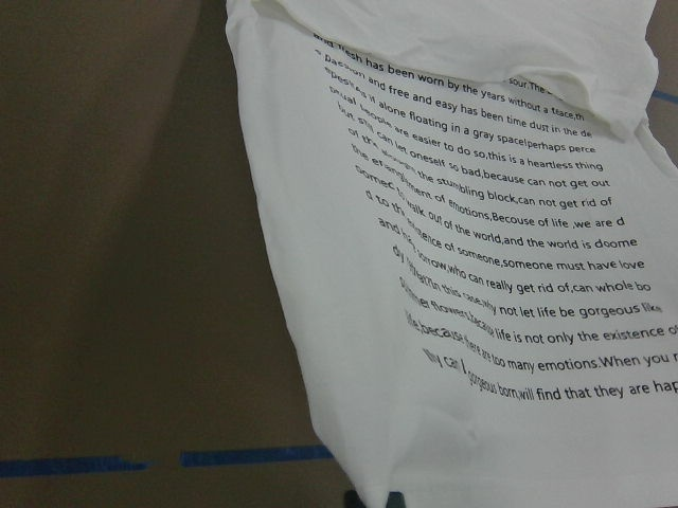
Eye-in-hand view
1. Depth to the spot at pixel [245, 487], please. No need to be exact.
33cm
2. What's the depth to the spot at pixel [129, 215]? No need to be exact.
34cm
3. quick q: the spot at pixel [196, 267] under 23cm from the cam?
No
4. Which is further off, the spot at pixel [206, 111] or the spot at pixel [97, 289]?
The spot at pixel [206, 111]
5. Is the separation between the spot at pixel [17, 343] and the camera under 13cm?
No
